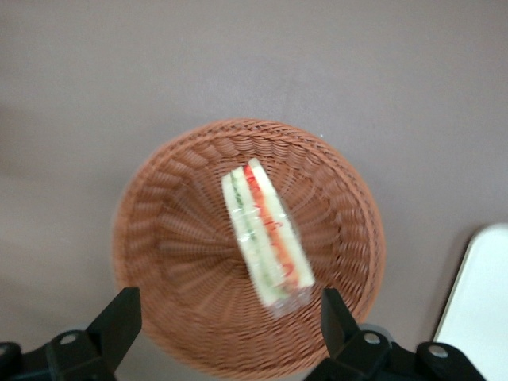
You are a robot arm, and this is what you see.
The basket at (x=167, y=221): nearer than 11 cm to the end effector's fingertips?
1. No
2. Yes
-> 1. No
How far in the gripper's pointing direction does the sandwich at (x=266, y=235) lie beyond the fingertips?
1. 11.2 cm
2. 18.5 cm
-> 1. 11.2 cm
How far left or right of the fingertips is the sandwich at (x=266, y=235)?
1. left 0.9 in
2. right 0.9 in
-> 2. right 0.9 in
